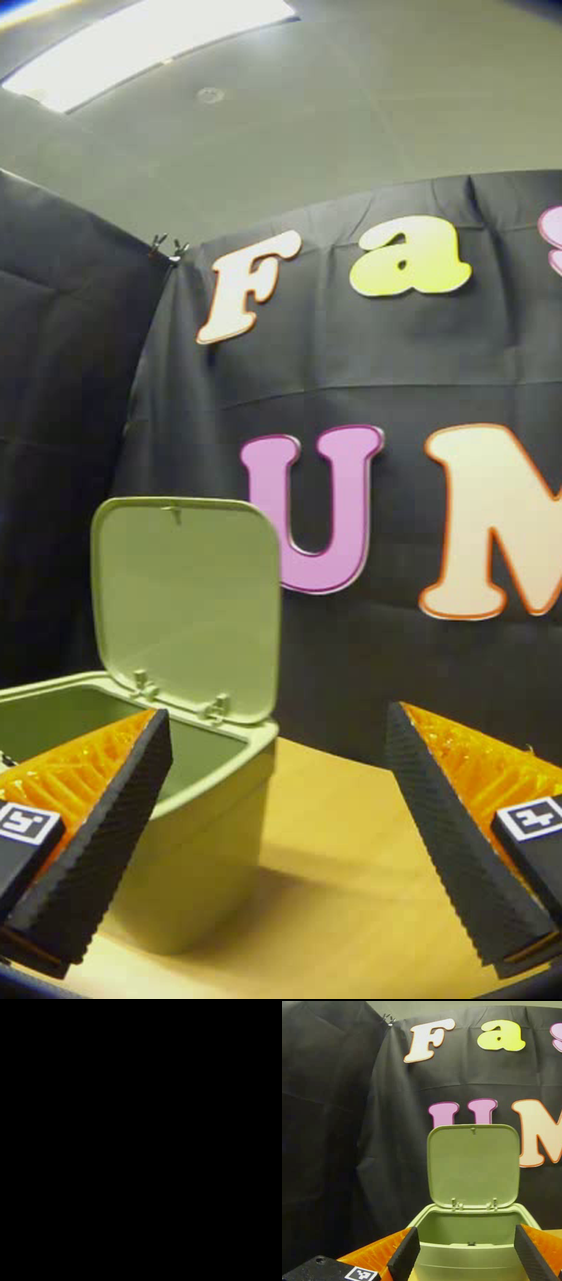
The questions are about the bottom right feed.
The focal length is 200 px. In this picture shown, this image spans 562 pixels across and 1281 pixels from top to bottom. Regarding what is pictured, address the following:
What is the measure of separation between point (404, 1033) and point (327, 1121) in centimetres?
69.0

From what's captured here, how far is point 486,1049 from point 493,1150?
2.109 feet

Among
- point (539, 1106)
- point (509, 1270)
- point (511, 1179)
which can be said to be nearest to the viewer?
point (509, 1270)

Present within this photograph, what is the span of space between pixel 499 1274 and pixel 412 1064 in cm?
95.9

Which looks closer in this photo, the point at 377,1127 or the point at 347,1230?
the point at 347,1230

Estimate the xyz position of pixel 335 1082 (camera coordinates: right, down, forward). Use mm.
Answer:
(-367, -265, 699)

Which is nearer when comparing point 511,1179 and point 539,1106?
point 511,1179

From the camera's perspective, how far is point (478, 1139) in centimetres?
35.9

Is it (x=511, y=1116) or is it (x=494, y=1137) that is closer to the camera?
(x=494, y=1137)

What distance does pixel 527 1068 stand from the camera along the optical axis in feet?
2.17

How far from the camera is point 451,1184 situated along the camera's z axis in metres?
0.38

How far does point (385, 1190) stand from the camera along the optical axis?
939mm

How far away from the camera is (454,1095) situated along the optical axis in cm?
78.2

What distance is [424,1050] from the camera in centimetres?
86.6

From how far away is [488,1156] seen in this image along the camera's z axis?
0.36 meters

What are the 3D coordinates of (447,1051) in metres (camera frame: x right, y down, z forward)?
(0.100, -0.485, 0.815)

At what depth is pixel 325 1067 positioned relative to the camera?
630 millimetres

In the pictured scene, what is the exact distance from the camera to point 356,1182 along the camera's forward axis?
2.919 ft

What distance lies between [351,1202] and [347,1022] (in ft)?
3.06

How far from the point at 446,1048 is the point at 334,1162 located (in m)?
0.76

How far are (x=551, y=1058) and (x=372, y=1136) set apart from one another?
93.5cm

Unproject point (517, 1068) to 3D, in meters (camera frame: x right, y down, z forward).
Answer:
(0.383, -0.354, 0.679)

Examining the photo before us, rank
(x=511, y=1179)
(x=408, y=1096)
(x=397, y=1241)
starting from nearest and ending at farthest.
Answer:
(x=397, y=1241) → (x=511, y=1179) → (x=408, y=1096)
